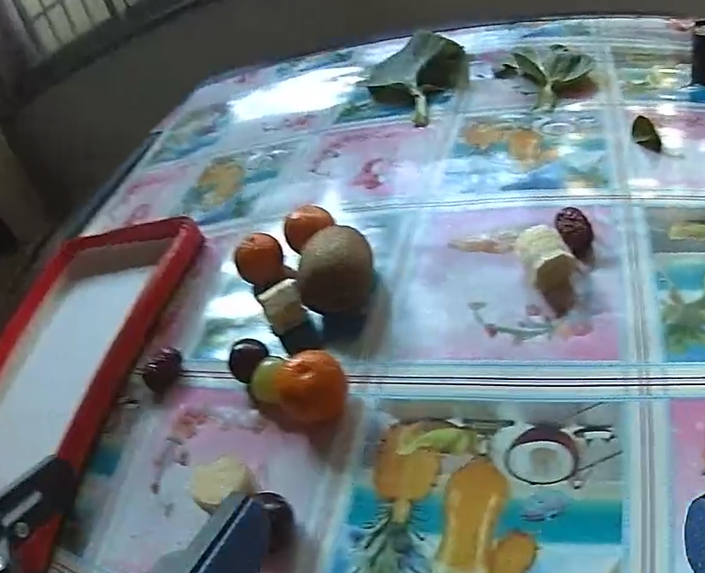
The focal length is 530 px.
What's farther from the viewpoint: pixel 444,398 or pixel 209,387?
pixel 209,387
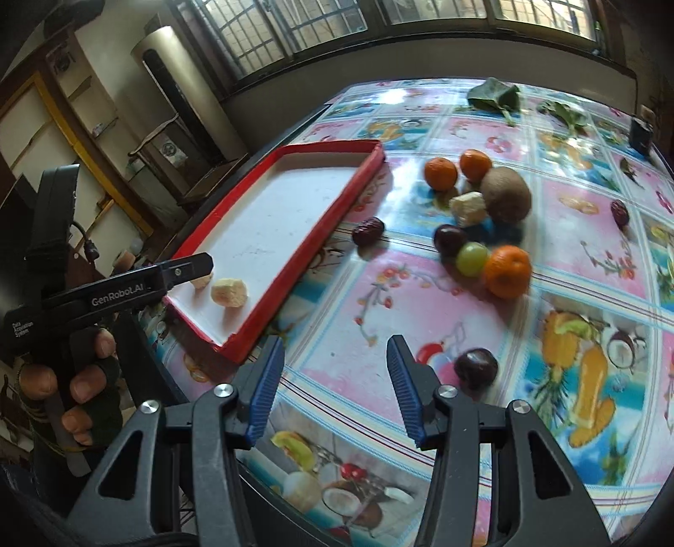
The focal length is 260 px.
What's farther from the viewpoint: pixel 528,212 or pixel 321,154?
pixel 321,154
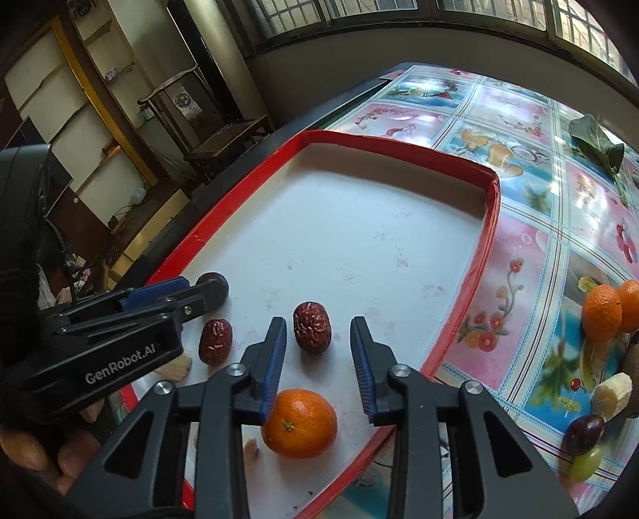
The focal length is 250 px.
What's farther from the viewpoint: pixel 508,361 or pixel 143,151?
pixel 143,151
